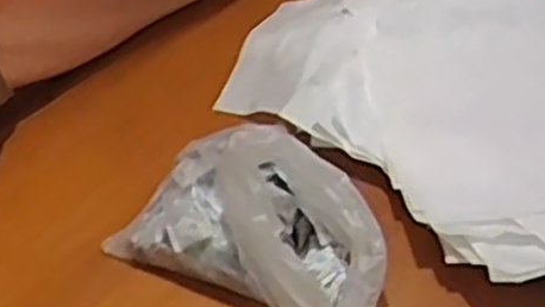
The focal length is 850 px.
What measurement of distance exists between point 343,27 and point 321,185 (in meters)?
0.272

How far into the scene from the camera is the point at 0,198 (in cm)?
88.1

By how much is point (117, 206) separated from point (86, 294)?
9.4cm

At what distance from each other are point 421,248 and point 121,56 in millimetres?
449

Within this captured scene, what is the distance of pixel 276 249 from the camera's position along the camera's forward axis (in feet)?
2.336

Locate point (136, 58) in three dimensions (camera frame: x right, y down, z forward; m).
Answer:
(-0.164, -0.114, 1.020)

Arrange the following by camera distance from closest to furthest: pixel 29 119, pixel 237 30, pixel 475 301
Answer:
pixel 475 301
pixel 29 119
pixel 237 30

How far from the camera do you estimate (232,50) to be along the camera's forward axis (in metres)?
1.024

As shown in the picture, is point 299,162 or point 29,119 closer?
point 299,162

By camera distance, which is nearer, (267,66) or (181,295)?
(181,295)

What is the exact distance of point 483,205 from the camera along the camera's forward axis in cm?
79.7

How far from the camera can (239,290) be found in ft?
2.487

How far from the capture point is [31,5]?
0.926 metres

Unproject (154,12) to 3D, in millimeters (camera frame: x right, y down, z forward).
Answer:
(-147, -175, 1050)

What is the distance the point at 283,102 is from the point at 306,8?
15.6 centimetres

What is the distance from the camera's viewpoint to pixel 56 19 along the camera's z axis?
95.9 centimetres

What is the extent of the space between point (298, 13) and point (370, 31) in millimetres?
96

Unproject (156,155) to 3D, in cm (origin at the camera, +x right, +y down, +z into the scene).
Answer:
(-12.1, 0.2, 88.6)

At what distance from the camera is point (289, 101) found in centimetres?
90.9

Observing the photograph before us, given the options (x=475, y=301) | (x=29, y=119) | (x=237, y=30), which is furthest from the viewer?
(x=237, y=30)

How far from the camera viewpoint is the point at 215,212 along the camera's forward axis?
2.573 ft

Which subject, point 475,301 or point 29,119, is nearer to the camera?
point 475,301

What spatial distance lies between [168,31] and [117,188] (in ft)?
0.916
